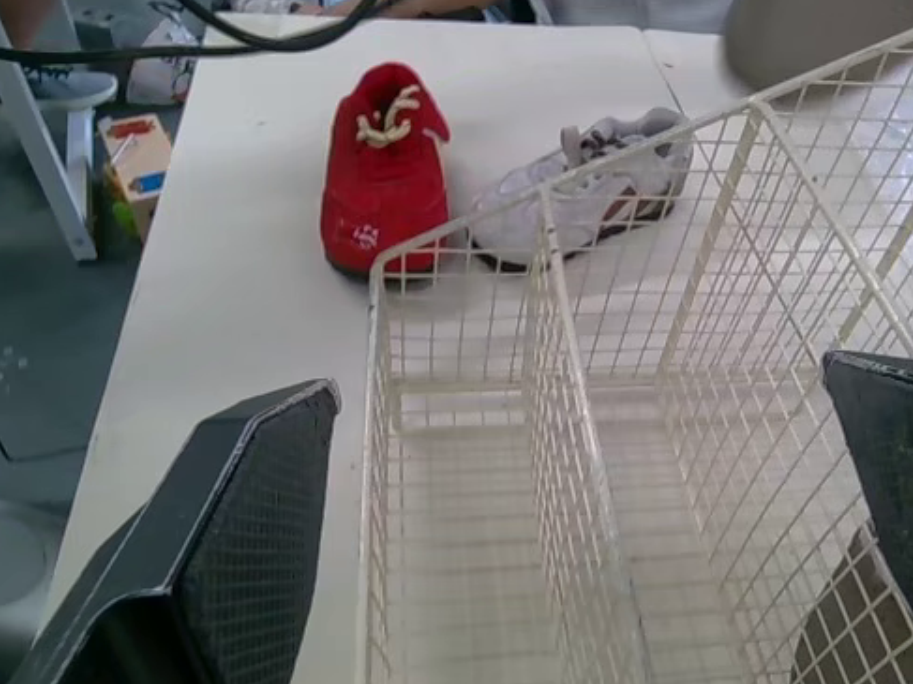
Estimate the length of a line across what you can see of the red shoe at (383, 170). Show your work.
Physical size ≈ 6.8 cm
Edges: (328, 169), (442, 172)
Apparent size = √((442 − 328)² + (172 − 169)²) = 114 px
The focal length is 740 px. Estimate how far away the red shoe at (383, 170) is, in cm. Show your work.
Depth = focal length × physical size / apparent size = 740 × 6.8 / 114 = 44.1 cm
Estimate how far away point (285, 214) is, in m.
0.459
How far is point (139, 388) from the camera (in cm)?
36.5
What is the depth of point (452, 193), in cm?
49.1
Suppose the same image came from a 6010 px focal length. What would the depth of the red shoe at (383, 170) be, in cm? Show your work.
Depth = focal length × physical size / apparent size = 6010 × 6.8 / 114 = 358.5 cm
